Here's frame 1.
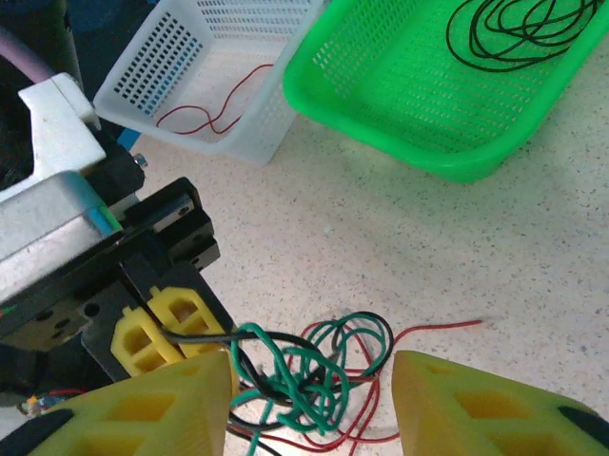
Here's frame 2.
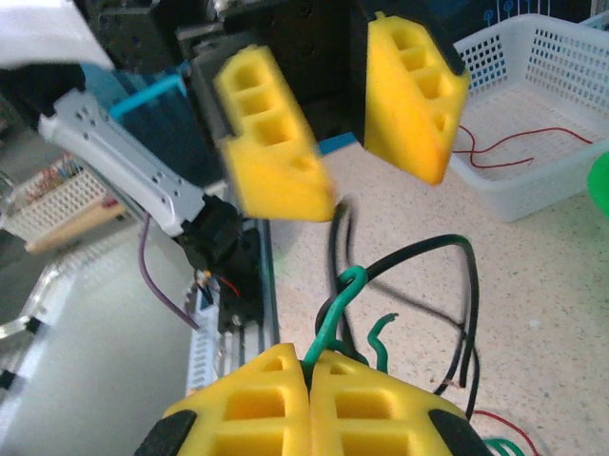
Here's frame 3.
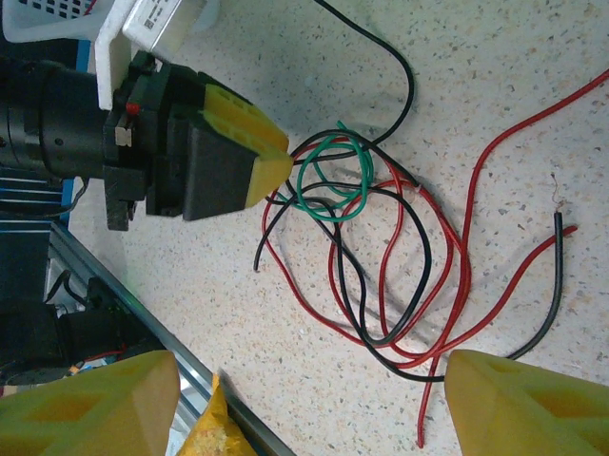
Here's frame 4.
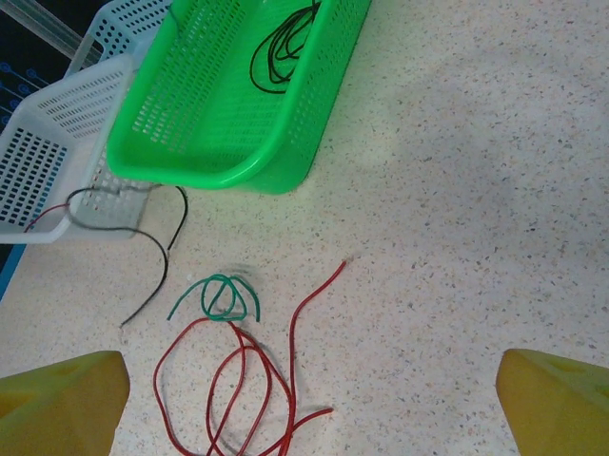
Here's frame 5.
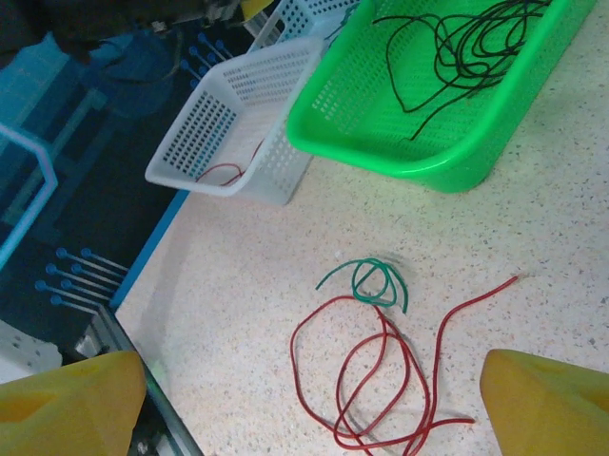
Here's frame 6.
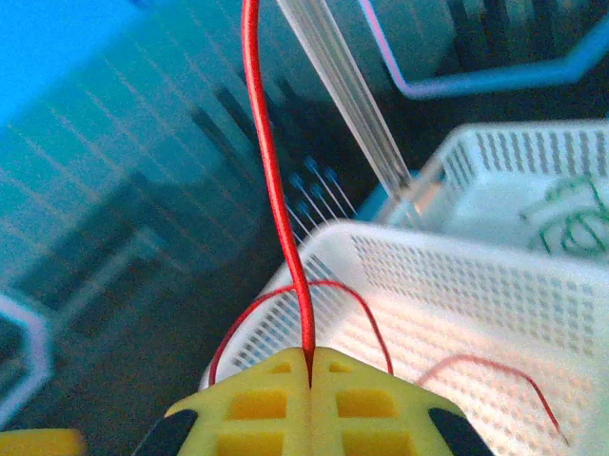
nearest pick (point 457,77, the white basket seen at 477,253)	the white basket seen at 477,253
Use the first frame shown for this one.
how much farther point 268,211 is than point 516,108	10.1 centimeters
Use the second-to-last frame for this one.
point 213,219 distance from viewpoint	66.8 centimeters
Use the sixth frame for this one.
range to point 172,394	50.4 centimeters
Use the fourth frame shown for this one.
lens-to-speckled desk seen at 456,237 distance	28.8 centimeters
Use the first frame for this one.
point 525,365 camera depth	29.3 centimeters
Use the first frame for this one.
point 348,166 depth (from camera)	44.4 centimeters
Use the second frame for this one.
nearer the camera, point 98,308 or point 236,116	point 236,116
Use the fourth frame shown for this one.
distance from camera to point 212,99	51.0 centimeters
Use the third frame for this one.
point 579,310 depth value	17.7 centimeters
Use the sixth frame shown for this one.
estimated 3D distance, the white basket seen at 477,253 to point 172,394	42.7 centimeters
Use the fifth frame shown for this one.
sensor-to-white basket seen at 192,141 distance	73.4 centimeters
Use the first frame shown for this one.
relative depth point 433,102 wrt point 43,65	26.9 centimeters
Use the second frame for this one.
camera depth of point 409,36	13.7 centimeters
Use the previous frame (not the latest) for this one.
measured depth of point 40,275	71.6 centimeters
